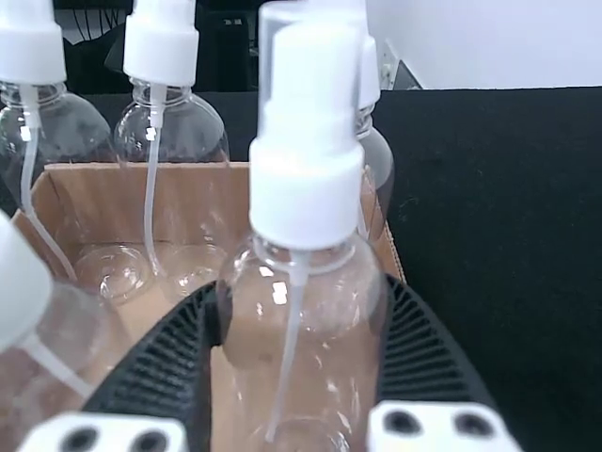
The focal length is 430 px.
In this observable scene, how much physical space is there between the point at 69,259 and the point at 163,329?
4.56 inches

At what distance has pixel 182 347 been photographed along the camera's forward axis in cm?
10.0

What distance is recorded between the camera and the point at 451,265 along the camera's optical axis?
0.24 m

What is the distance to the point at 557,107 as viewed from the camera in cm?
36.5

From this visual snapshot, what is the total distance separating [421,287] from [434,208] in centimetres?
6.8

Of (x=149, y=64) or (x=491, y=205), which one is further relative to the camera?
(x=491, y=205)

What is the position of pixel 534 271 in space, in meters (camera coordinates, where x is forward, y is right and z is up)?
(0.235, 0.131, -0.028)

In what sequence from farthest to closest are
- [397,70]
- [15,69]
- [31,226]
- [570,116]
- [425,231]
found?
[397,70] > [570,116] > [425,231] > [31,226] > [15,69]

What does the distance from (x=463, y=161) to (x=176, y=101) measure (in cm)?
23.1

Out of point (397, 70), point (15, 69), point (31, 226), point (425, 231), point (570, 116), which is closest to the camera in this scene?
point (15, 69)

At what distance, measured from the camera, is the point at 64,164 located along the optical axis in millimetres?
176

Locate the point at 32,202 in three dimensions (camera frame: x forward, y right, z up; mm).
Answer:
(166, -102, 7)

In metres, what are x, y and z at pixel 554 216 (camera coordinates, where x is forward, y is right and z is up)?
(0.269, 0.162, 0.003)

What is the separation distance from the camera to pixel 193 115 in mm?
153

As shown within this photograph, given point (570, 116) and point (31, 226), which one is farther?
point (570, 116)

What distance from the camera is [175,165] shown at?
6.38 inches

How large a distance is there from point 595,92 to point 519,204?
0.20m

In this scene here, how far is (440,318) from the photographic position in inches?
8.30

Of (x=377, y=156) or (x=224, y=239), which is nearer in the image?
(x=377, y=156)

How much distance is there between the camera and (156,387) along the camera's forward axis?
0.290 ft

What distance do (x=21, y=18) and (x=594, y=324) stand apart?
0.880 feet

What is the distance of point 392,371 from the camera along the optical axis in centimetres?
9.0

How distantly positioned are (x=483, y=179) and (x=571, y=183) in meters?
0.06
